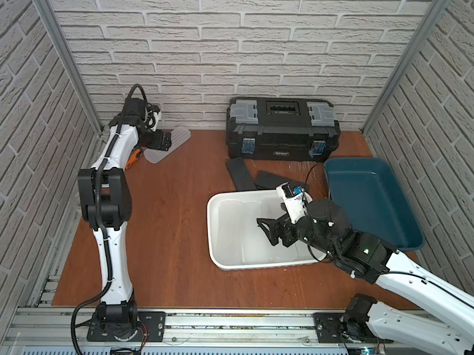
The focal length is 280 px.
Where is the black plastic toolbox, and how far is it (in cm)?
(265, 128), 99.4 cm
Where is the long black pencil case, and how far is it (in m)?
(242, 181), 1.043 m
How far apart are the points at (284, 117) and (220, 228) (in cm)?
46.2
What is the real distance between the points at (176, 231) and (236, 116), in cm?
45.6
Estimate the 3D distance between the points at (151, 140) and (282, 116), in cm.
48.1
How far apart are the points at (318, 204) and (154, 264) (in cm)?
54.8
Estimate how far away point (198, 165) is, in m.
1.117
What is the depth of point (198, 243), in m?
0.915
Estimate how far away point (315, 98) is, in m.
1.167
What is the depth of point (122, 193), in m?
0.596
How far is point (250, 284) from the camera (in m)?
0.834
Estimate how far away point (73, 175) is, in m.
1.080
